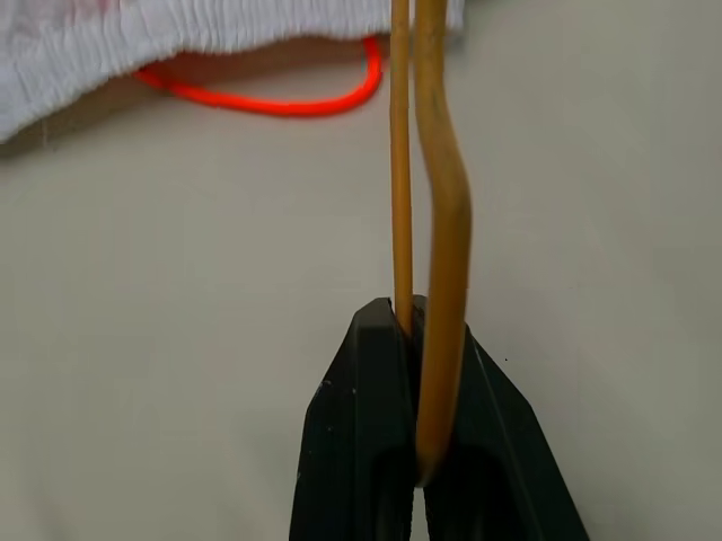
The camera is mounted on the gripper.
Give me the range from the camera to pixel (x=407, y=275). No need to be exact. Around 8 cm.
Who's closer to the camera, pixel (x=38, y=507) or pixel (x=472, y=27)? Pixel (x=38, y=507).
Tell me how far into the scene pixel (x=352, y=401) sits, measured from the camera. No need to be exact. Around 6 cm.
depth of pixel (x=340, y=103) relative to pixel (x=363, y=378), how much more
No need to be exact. Around 10 cm.
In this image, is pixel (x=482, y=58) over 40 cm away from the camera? No.
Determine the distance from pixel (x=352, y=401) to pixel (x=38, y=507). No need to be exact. Around 13 cm.
